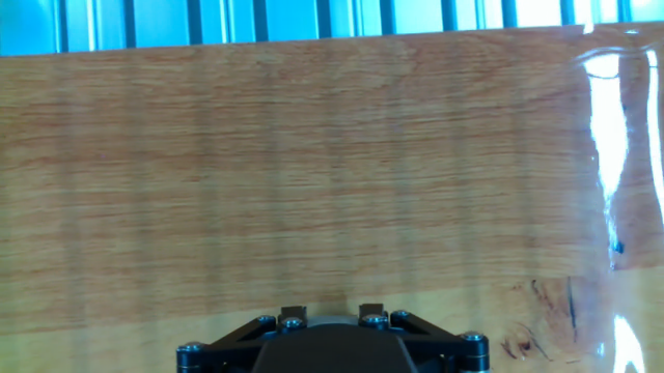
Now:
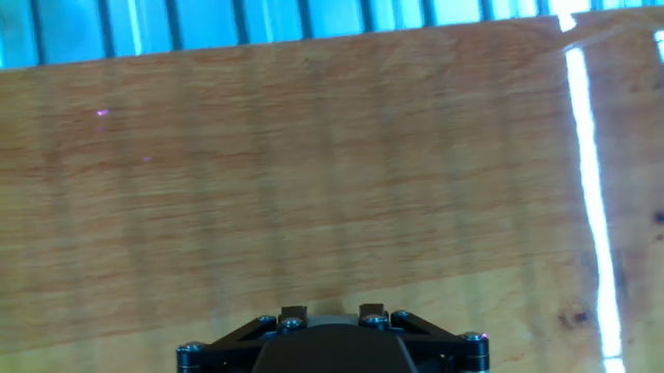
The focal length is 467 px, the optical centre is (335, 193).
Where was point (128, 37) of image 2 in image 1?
[83, 35]
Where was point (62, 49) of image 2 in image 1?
[16, 43]
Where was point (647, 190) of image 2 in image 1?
[609, 216]
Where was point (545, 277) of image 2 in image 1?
[492, 298]
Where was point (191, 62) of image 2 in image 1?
[141, 60]
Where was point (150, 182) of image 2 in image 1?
[92, 178]
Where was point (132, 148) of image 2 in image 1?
[76, 143]
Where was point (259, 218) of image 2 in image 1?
[200, 220]
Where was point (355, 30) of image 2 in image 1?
[310, 35]
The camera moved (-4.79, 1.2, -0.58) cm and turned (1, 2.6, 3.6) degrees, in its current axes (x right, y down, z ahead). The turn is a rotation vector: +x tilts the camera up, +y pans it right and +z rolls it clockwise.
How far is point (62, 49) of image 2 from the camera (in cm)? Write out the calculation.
In image 1: (16, 43)
Lens distortion: small
Without the rotation = (16, 43) rotated by (-1, -2.6, -3.6) degrees = (-23, 69)
Disparity in x = -23 - 62 = -85 px
Pixels from centre = -23 - 335 = -358 px
Depth = (focal length * move right - pixels from centre * move ahead) / disparity = (467 * (-4.79) - (-358) * (-0.58)) / (-85) = (-2236.93 - 207.64) / (-85) = -2444.57 / (-85) = 28.8 cm
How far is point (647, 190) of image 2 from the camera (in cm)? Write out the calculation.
In image 1: (609, 216)
Lens distortion: small
Without the rotation = (609, 216) rotated by (-1, -2.6, -3.6) degrees = (583, 207)
Disparity in x = 583 - 647 = -64 px
Pixels from centre = 583 - 335 = 248 px
Depth = (focal length * move right - pixels from centre * move ahead) / disparity = (467 * (-4.79) - 248 * (-0.58)) / (-64) = (-2236.93 - (-143.84)) / (-64) = -2093.09 / (-64) = 32.7 cm
